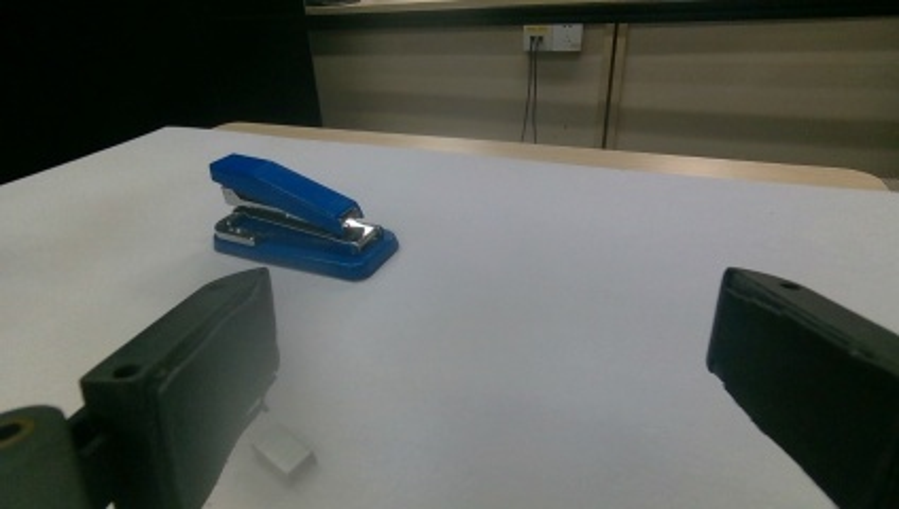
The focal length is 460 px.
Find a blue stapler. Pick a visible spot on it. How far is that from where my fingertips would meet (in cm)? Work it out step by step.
Where the fingertips would meet: pixel (485, 280), depth ≈ 11.2 cm
Blue stapler: pixel (295, 227), depth ≈ 30.1 cm
Ahead = object depth - fingertip depth = 30.1 - 11.2 = 18.9 cm
Right of the fingertips ≈ -10.9 cm
Down from the fingertips ≈ -2.3 cm
Total distance = sqrt(ahead^2 + right^2 + down^2) = sqrt(18.9^2 + (-10.9)^2 + (-2.3)^2) = 21.9 cm
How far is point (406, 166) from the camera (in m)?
0.433
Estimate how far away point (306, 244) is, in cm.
30.1
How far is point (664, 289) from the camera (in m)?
0.252
